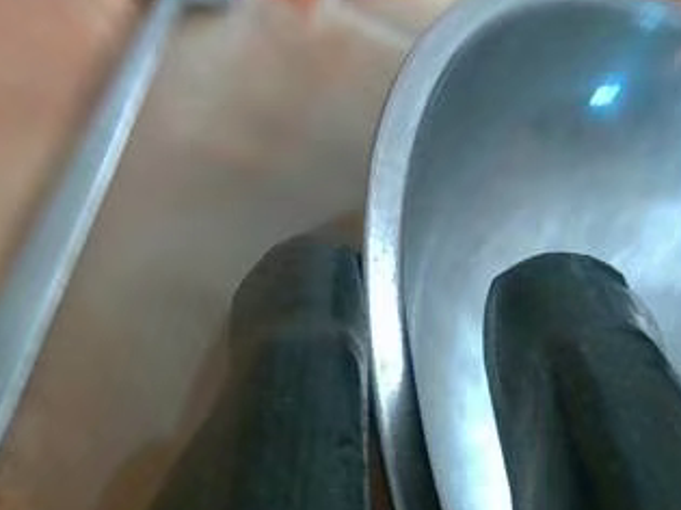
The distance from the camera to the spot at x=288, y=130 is 16.7 cm.
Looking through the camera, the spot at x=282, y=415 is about 6.8 cm away.
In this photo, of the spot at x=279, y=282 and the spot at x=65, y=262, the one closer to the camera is the spot at x=279, y=282.
